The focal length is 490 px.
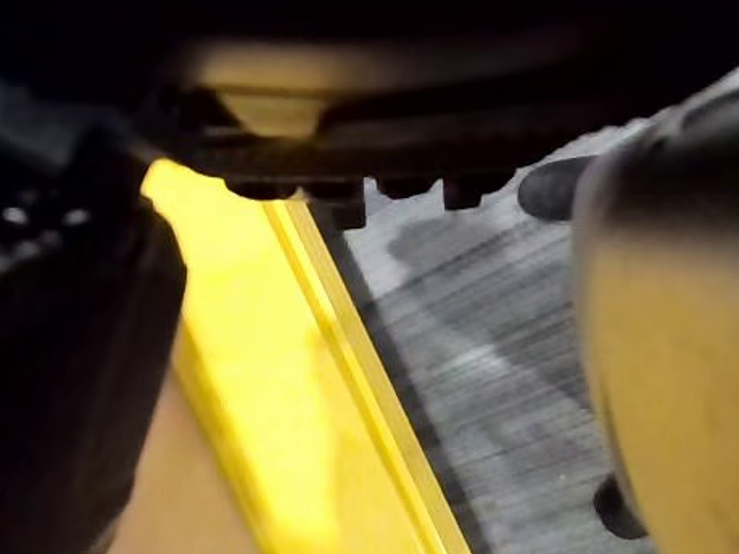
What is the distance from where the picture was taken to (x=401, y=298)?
63.5 centimetres

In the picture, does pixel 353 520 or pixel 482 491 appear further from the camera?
pixel 482 491

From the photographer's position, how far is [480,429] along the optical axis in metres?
0.631

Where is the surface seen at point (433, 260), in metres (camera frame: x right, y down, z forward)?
(0.081, -0.021, 0.621)

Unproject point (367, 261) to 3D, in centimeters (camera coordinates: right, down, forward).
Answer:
(-0.2, -1.9, 63.9)

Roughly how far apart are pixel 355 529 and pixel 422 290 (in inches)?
11.20

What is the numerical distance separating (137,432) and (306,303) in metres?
0.408

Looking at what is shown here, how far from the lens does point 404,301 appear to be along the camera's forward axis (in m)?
0.634

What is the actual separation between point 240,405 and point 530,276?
1.197ft

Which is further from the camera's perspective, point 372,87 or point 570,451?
point 570,451

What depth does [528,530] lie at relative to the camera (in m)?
0.633

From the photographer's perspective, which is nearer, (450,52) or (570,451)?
(450,52)

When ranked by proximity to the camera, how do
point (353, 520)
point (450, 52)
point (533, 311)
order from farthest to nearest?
1. point (533, 311)
2. point (353, 520)
3. point (450, 52)

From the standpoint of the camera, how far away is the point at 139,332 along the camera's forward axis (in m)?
0.054

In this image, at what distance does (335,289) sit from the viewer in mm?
495

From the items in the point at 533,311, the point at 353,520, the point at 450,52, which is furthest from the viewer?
the point at 533,311

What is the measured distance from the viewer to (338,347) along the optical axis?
473 millimetres

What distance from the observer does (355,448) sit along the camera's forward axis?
0.479 meters

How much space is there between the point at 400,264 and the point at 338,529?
1.021 feet

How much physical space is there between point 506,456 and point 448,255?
10.34 inches

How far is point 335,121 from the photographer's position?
0.056 m

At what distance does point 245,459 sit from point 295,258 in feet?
0.698

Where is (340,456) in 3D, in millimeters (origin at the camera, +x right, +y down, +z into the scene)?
(-29, 179, 484)
